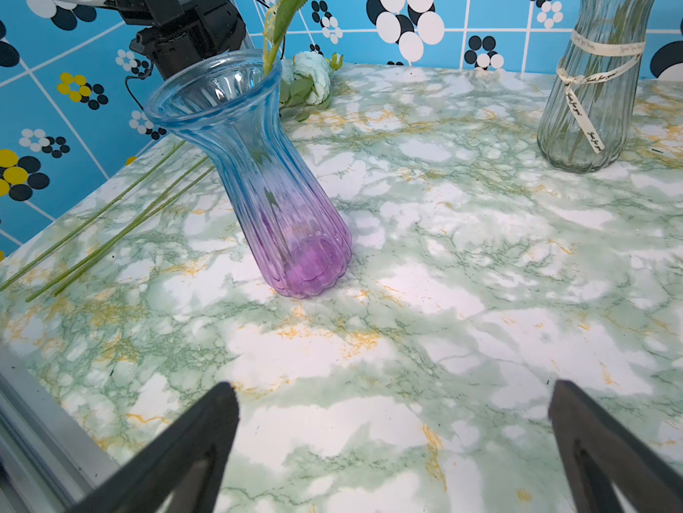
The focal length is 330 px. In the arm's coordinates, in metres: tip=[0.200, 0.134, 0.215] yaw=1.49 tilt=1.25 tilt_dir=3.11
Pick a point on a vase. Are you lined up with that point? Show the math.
Vase: at (206, 90)
Spot straight below the gripper: (429, 500)
Gap right in the picture: about -0.156 m
Gap up in the picture: about 0.232 m
Picture right, in the arm's axes = (cos(yaw), sin(yaw)) = (cos(1.49), sin(1.49)) = (0.081, 0.997)
Picture up, in the arm's axes = (-sin(yaw), cos(yaw)) = (-0.997, 0.081)
Move = gap right * picture right + gap up * picture up = -0.156 * (0.081, 0.997) + 0.232 * (-0.997, 0.081) = (-0.244, -0.137) m
New position = tip + move = (0.200, 0.134) + (-0.244, -0.137) = (-0.044, -0.003) m
Distance to move = sqrt((-0.244)^2 + (-0.137)^2) = 0.280 m
Lined up (within 0.02 m)? 0.280 >= 0.02, so no
